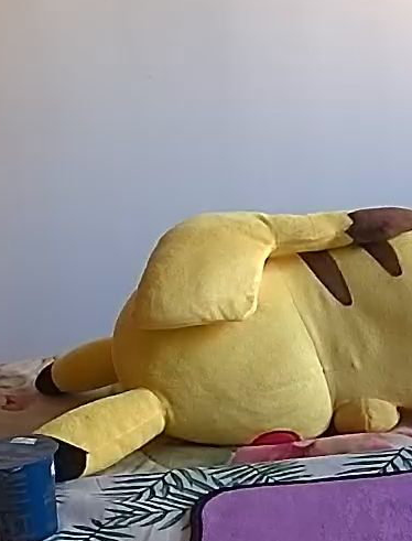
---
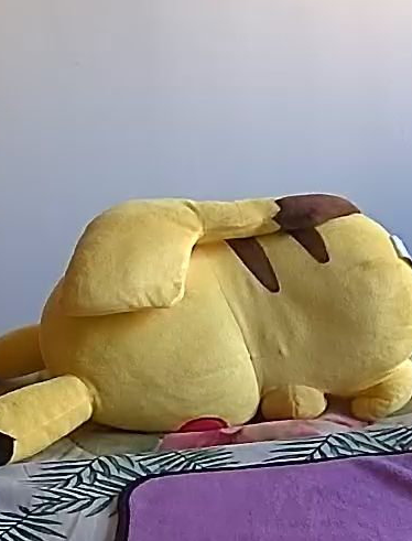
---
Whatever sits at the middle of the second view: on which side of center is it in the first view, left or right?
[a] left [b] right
[b]

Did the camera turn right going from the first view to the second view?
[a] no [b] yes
[b]

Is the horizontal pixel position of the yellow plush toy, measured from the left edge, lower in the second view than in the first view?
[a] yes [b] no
[a]

